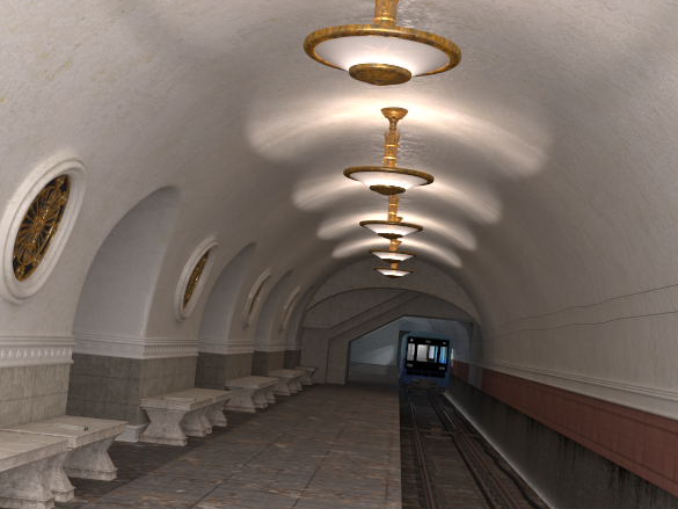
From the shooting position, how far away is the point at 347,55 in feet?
21.0

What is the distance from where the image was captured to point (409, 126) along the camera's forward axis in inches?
483

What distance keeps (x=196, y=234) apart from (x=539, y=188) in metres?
4.25

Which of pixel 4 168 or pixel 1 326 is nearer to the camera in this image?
pixel 4 168

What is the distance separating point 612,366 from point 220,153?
17.6 feet

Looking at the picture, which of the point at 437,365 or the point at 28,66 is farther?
the point at 437,365

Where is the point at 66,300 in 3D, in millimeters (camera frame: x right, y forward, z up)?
(-2420, 9072, -412)

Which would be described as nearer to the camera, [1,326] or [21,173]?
[21,173]

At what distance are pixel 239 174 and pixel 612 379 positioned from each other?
5121 mm

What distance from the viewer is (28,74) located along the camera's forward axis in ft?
20.9

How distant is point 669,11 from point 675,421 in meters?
4.71

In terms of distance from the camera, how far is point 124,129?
8375mm

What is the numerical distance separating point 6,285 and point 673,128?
16.3 feet

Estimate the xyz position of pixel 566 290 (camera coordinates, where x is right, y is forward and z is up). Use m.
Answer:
(3.25, 14.79, -0.52)

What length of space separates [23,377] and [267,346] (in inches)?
624

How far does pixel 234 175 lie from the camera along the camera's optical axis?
482 inches

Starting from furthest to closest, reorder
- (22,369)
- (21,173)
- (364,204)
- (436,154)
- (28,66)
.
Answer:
(364,204) > (436,154) > (22,369) > (21,173) > (28,66)

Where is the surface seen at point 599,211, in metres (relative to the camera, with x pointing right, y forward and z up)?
(2.71, 10.76, 0.44)

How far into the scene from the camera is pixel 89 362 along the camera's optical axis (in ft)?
39.7

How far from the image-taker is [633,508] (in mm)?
11256

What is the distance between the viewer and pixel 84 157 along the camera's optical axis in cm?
804

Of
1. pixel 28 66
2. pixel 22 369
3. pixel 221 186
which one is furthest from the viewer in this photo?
pixel 221 186

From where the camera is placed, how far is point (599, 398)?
1294 centimetres
